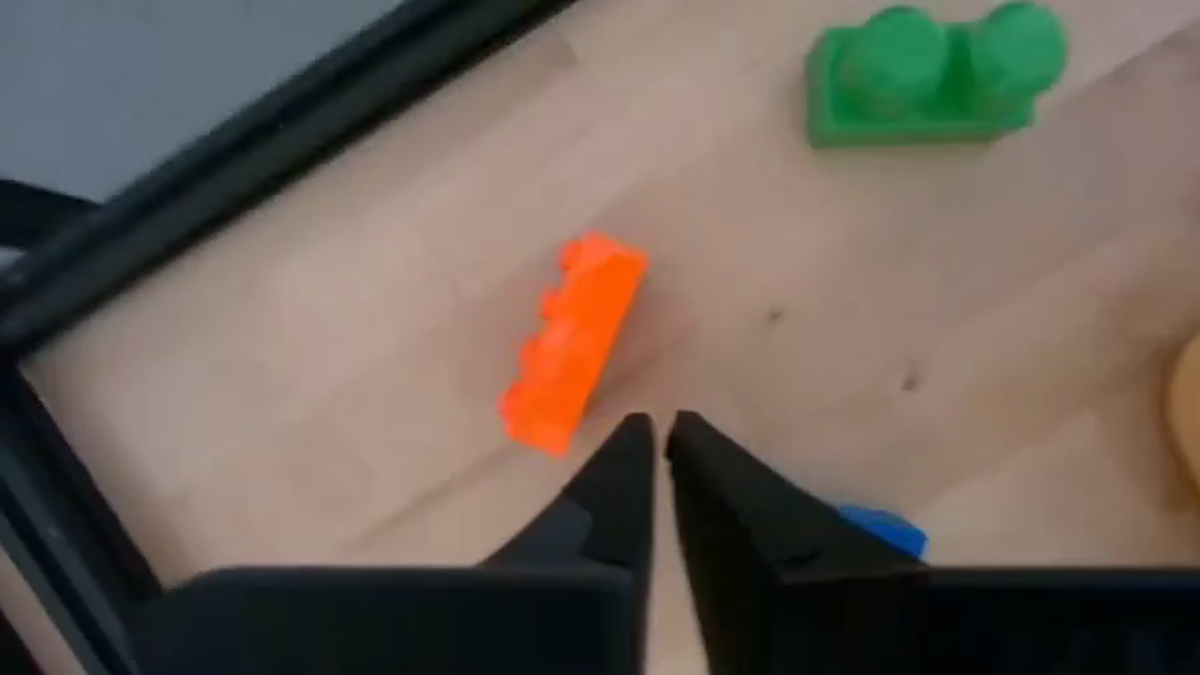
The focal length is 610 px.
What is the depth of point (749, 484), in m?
0.075
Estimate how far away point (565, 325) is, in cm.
18.0
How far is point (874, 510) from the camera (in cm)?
20.4
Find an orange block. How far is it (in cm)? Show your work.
Position in the image: (576, 342)
Edge pixels: (527, 444), (612, 240)
Size in pixels = √((612 - 527)² + (444 - 240)²) = 221 px
True size ≈ 6.6 cm
Depth = focal length × true size / size in pixels = 610 × 6.6 / 221 = 18.2 cm
